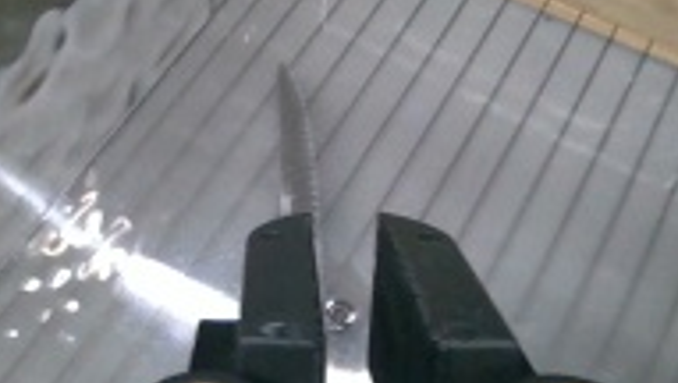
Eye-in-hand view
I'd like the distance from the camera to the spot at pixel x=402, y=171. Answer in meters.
Maybe 0.199 m.
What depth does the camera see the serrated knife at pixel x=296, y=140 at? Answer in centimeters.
Roughly 20.1 cm.
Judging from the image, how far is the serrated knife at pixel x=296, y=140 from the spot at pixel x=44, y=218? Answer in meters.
Best guess: 0.066 m.
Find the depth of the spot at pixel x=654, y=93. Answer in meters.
The depth is 0.219 m.
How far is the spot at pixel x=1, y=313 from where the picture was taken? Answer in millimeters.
The camera is 170 mm from the spot at pixel x=1, y=313.
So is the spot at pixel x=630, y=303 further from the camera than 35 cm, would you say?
no
